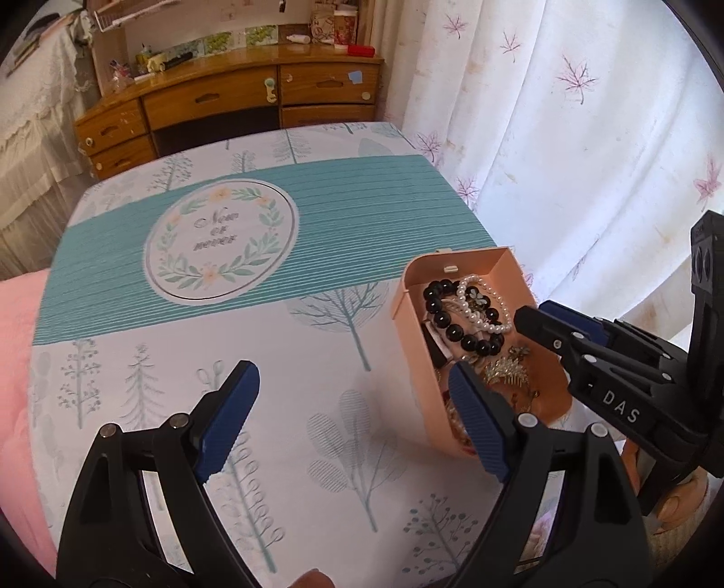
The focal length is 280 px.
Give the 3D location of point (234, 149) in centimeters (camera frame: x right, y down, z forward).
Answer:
(-20.7, -23.4, 40.5)

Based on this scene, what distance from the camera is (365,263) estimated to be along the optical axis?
0.950 feet

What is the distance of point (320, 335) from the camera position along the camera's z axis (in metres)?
0.24

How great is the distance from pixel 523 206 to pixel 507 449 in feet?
1.41

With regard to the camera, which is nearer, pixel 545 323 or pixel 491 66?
pixel 545 323

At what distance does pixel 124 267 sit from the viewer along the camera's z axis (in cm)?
25.7

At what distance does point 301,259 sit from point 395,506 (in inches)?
9.77

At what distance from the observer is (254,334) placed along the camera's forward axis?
23.5 cm

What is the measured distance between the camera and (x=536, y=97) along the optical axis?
0.859 feet

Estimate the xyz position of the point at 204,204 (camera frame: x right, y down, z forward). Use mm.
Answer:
(-202, -108, 323)

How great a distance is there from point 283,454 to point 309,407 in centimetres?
4.5

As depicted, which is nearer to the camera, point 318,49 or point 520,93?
point 520,93

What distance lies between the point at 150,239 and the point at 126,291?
0.258 feet

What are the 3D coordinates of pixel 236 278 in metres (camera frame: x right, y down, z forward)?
(-0.120, -0.007, 0.264)

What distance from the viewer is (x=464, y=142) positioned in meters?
0.48

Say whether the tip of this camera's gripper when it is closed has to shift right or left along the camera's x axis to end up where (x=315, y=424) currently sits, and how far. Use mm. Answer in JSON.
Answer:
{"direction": "left", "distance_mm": 30}

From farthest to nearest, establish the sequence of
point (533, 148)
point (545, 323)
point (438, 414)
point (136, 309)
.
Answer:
point (533, 148) → point (136, 309) → point (438, 414) → point (545, 323)

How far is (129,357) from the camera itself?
0.20 m

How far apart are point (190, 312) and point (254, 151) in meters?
0.30

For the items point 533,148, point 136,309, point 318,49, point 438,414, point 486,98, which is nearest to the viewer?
point 438,414

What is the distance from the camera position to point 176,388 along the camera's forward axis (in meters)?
0.20

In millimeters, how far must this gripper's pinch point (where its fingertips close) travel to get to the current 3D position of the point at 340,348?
107

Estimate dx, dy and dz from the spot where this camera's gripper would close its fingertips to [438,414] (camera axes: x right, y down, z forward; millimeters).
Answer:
(60, 57, 45)

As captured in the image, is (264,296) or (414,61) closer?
(264,296)

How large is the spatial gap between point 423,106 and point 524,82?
358 mm

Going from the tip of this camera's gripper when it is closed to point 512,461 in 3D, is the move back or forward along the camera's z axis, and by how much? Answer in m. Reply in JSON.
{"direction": "back", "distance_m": 0.074}

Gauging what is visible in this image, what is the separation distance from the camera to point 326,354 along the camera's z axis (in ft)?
0.76
